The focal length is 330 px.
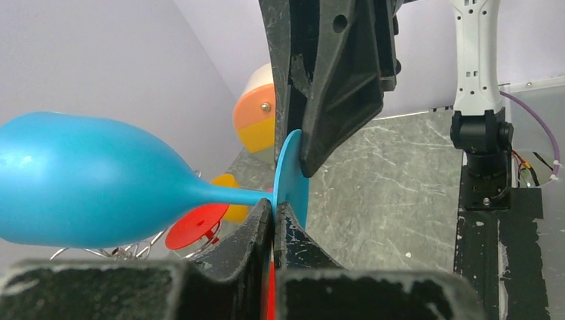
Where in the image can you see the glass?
[83, 182]

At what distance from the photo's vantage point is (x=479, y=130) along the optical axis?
0.521 meters

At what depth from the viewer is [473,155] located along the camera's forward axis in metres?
0.571

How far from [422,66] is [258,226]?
0.839m

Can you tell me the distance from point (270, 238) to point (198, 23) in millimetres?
1027

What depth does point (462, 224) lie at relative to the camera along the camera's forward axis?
1.814ft

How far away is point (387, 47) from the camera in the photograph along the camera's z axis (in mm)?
202

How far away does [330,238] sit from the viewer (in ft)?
2.193

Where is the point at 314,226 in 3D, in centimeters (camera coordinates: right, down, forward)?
(7.2, 14.6, 71.5)

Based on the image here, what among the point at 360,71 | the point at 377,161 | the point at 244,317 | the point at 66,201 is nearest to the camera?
the point at 244,317

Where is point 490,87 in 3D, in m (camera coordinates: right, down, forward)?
(0.322, -0.112, 0.494)

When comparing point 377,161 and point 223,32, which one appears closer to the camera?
point 377,161

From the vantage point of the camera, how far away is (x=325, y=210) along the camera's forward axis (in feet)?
2.414

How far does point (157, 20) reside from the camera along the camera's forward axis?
92.5 centimetres

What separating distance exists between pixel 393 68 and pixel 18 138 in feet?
0.720

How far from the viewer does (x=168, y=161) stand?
182 mm

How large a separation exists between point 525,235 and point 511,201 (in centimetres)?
7.0
